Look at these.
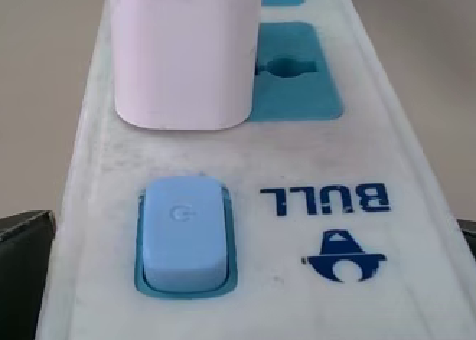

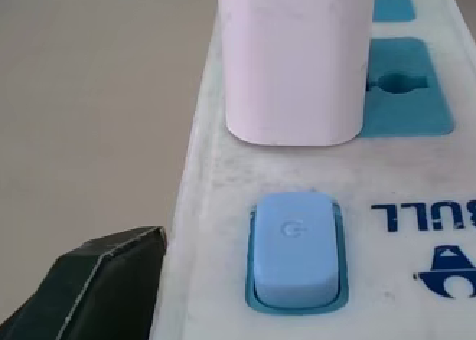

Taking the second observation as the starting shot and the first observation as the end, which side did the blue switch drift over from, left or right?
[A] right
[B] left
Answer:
[A]
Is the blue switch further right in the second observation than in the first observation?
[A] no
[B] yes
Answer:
[B]
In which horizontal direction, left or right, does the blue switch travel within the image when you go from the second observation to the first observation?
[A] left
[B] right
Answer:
[A]
